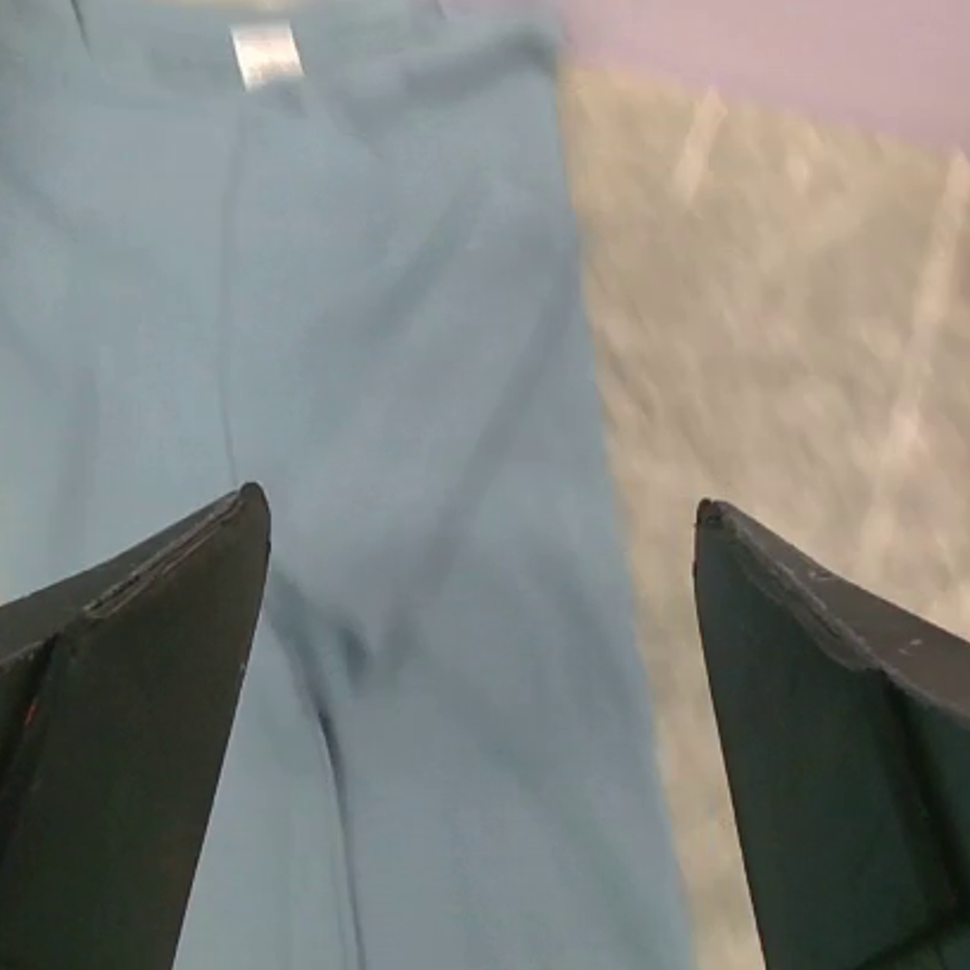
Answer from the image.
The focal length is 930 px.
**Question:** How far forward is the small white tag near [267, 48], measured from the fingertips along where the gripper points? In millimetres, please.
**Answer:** 276mm

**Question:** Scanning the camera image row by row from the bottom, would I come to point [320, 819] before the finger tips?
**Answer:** yes

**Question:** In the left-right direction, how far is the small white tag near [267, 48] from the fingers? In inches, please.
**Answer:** left 3.9in

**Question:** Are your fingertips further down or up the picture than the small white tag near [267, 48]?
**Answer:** down

